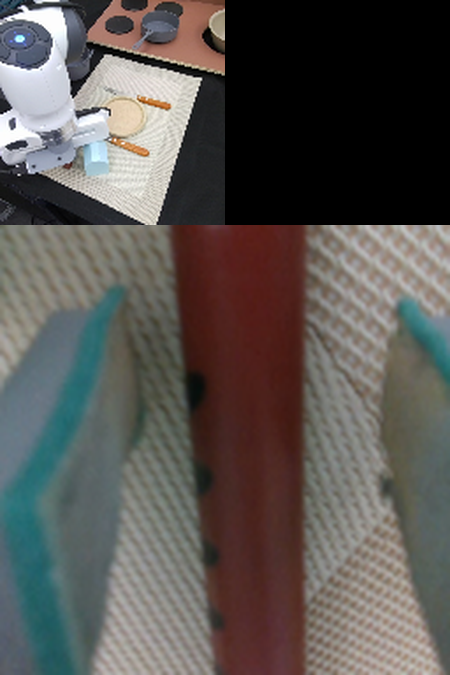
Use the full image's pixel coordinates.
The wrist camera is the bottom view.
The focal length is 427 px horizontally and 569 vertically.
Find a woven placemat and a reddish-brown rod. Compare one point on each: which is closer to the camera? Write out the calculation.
Woven placemat: pixel (353, 490), depth: about 10.6 cm
Reddish-brown rod: pixel (244, 437), depth: about 7.7 cm
Compare the depths: 7.7 < 10.6
Closer: reddish-brown rod
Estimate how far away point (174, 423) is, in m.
0.103
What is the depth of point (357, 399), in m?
0.098
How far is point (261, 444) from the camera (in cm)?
7.8
